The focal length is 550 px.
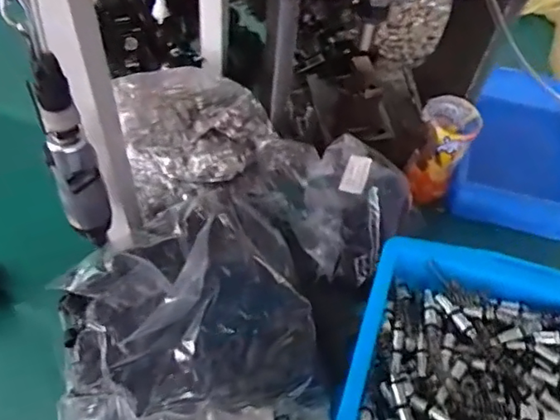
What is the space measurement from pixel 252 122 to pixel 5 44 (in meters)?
0.74

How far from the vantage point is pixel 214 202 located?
60.2 cm

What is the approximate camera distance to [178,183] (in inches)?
26.47

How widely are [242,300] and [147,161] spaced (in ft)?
0.68

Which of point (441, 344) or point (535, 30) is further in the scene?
point (535, 30)

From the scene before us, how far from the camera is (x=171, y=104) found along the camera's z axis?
2.130 ft

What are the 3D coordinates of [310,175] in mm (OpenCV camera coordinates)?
(33, -37, 599)

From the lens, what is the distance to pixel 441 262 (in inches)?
20.70

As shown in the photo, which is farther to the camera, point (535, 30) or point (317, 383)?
point (535, 30)

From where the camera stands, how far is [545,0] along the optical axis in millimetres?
954

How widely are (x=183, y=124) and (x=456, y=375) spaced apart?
403 mm

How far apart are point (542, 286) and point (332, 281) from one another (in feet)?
0.74

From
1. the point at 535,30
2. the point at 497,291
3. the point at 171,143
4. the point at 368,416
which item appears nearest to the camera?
the point at 368,416

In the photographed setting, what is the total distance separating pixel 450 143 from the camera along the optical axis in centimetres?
65.5

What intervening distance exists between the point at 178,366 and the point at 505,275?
32.2 centimetres

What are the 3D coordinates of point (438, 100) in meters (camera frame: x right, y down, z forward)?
(0.195, -0.135, 0.682)

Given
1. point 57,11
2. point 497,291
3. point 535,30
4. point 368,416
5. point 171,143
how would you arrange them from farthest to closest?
point 535,30 → point 171,143 → point 497,291 → point 368,416 → point 57,11

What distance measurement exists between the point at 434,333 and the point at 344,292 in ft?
0.56

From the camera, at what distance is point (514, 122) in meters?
0.87

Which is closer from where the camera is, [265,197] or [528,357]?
[528,357]

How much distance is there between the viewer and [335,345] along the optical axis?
625 millimetres

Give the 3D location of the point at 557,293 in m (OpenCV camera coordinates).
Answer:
(0.256, 0.077, 0.511)

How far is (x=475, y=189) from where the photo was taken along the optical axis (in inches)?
27.23
